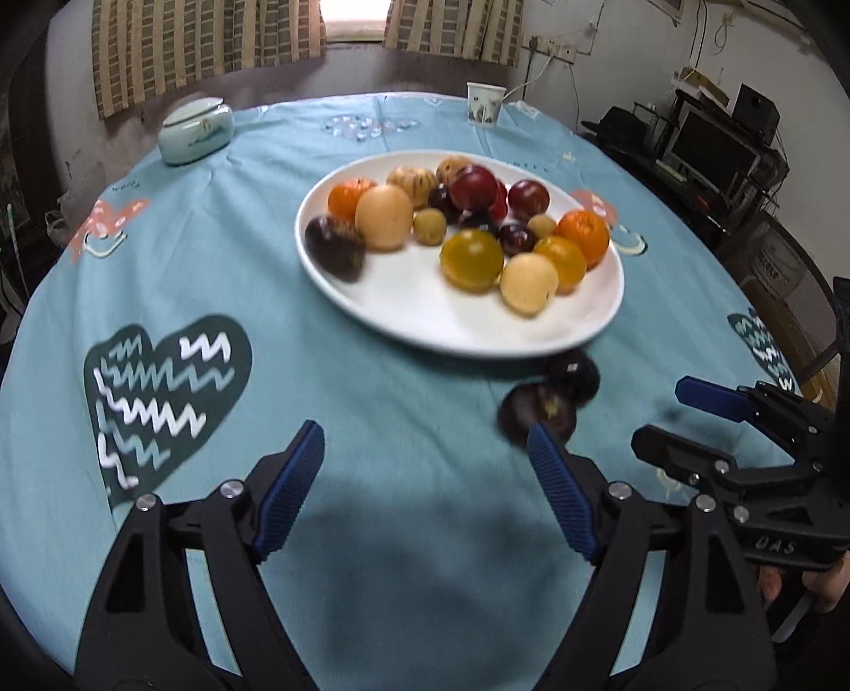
what is distance of the paper cup to the camera
A) 21.5 cm B) 10.2 cm C) 4.8 cm D) 45.4 cm

D

Could you tell me whether the small yellow-tan fruit @ (x=385, y=209) would fit into a gap 2.7 cm wide?
A) No B) Yes

A

